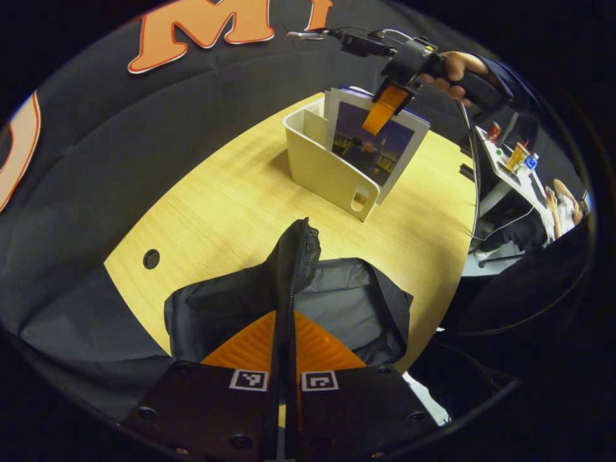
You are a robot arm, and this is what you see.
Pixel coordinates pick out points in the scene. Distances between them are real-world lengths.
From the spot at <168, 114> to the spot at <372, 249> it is 591 millimeters.
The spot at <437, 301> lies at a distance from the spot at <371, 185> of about 352 millimeters.
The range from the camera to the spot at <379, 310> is 387 millimeters.
